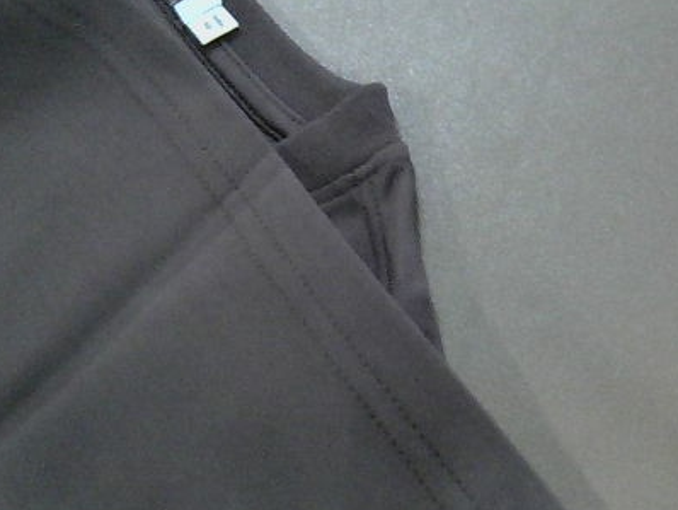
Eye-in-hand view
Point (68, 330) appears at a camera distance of 209 mm.
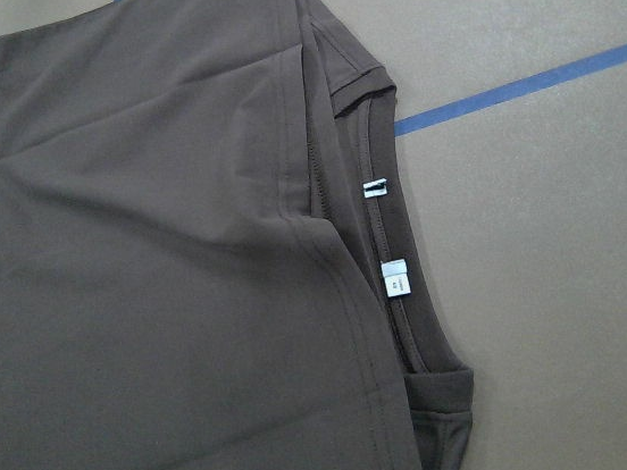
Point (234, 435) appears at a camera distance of 283 mm.
